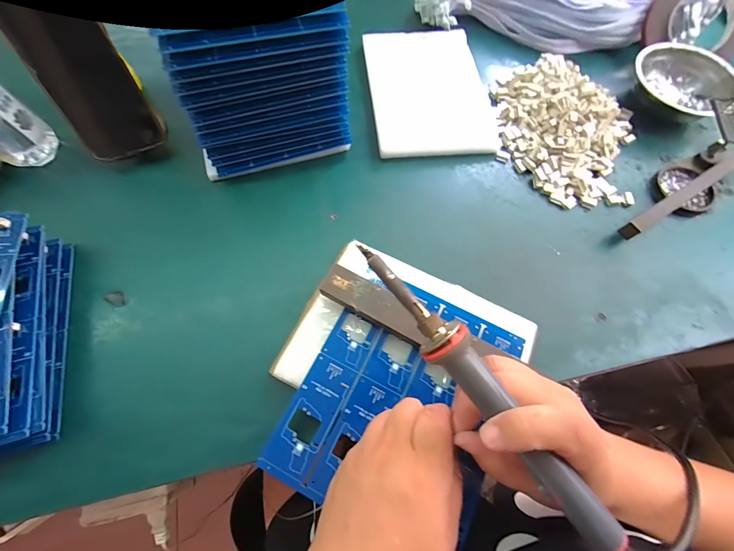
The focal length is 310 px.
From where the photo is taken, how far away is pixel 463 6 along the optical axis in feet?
1.44

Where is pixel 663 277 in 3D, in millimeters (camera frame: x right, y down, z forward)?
(317, 3, 331)

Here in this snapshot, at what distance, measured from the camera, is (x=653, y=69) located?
1.357 ft

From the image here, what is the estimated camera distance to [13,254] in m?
0.27

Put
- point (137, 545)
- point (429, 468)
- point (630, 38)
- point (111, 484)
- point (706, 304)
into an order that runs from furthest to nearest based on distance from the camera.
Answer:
1. point (137, 545)
2. point (630, 38)
3. point (706, 304)
4. point (111, 484)
5. point (429, 468)

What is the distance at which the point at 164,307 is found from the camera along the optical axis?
30.6 centimetres

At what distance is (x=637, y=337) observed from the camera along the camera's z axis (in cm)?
30.6

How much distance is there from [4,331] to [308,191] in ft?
0.94

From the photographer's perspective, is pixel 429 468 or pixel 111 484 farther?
pixel 111 484

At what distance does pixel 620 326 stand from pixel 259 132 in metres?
0.42

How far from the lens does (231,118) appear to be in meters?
0.32

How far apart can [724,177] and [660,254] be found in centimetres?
12.8

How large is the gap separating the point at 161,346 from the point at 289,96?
27.7 centimetres

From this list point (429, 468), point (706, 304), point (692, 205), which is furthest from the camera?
point (692, 205)

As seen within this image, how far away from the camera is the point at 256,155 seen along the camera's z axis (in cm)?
35.2

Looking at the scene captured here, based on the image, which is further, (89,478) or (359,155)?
(359,155)

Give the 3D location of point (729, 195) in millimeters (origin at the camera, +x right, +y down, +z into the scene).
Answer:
(422, -94, 360)

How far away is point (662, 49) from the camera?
0.40 meters

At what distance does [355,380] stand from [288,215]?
0.20 m

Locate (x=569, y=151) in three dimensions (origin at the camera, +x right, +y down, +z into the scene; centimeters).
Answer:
(24.2, -14.9, 37.1)

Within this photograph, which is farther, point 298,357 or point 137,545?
point 137,545

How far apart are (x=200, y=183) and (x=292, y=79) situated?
0.16 m

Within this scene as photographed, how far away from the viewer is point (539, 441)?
0.14m
